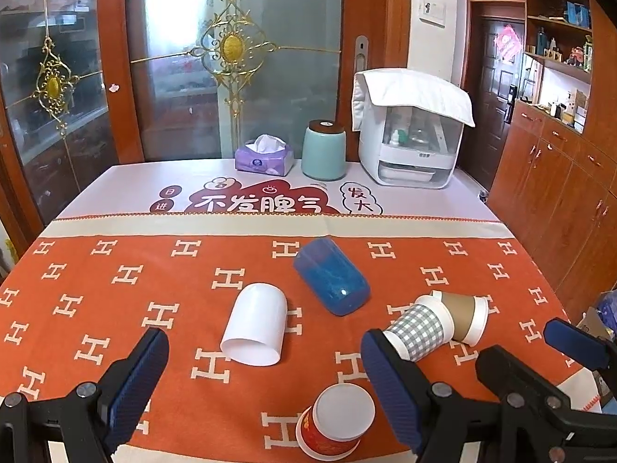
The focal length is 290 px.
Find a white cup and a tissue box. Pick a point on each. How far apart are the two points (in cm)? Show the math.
White cup: pixel (253, 335), depth ≈ 30.5 cm
Tissue box: pixel (248, 160), depth ≈ 72.6 cm
Offset in the image plane ≈ 33.1 cm
Depth offset = 72.6 - 30.5 = 42.1 cm
Straight-line distance = sqrt(offset in the image plane^2 + depth offset^2) = sqrt(33.1^2 + 42.1^2) = 53.6 cm
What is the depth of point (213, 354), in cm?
34.5
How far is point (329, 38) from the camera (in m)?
0.631
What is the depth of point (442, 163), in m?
0.637
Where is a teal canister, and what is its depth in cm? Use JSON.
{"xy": [323, 154], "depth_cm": 67.2}
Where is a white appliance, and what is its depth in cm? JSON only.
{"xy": [411, 116], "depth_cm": 59.7}
